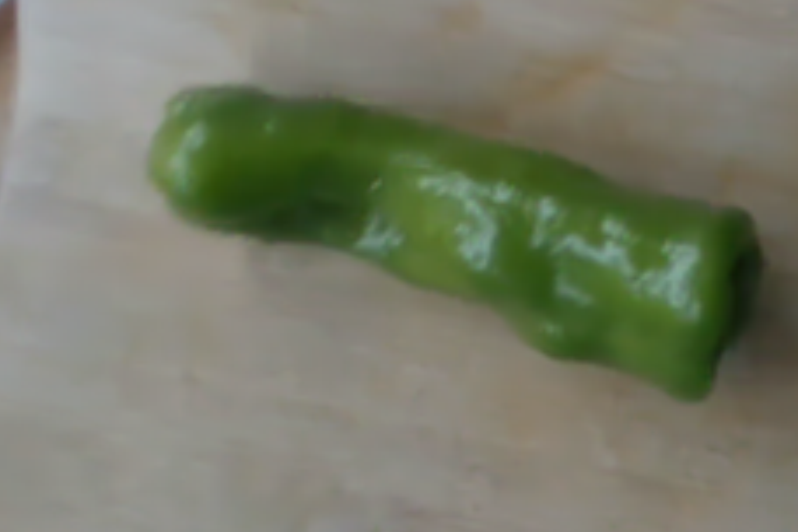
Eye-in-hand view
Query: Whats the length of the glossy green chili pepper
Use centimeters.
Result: 14.3 centimeters
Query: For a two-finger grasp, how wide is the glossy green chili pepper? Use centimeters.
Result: 3.9 centimeters
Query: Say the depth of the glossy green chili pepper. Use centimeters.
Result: 36.1 centimeters
